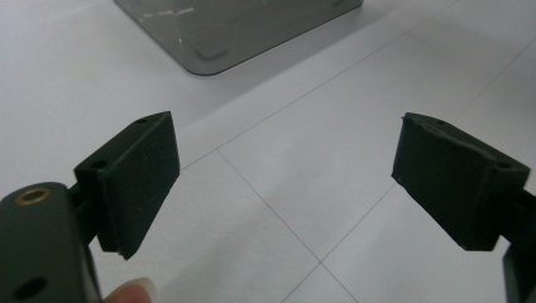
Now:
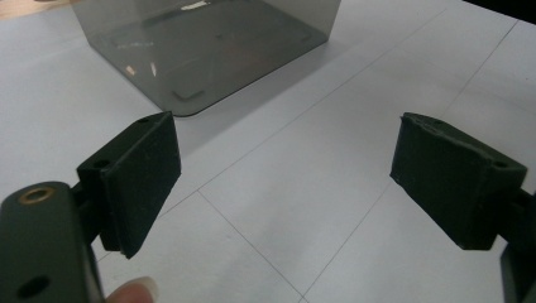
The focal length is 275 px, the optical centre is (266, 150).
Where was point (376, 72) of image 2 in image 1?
[412, 41]
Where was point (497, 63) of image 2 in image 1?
out of view
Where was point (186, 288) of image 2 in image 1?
[201, 243]
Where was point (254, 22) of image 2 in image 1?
out of view
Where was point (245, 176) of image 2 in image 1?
[267, 138]
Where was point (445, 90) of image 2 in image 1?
[490, 63]
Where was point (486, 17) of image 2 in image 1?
out of view
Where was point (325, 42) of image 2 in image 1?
[359, 7]
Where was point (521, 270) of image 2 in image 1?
on the gripper
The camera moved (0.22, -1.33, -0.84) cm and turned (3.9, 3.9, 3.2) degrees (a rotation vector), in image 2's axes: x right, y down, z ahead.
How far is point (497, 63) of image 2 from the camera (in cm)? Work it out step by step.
Same point in image 1: out of view, so can't triangulate
Depth by eye ≈ 34.3 cm
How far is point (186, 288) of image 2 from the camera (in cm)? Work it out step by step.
Same point in image 1: (201, 243)
Lens distortion: small
Without the rotation = (201, 243) rotated by (-3.9, -3.9, -3.2) degrees = (185, 271)
Disparity in y = 271 - 288 = -17 px
Pixels from centre = 271 - 150 = 121 px
Depth = (focal length · move down - pixels from centre · move ahead) / disparity = (275 · (-1.33) - 121 · (-0.84)) / (-17) = (-365.75 - (-101.64)) / (-17) = -264.11 / (-17) = 15.5 cm
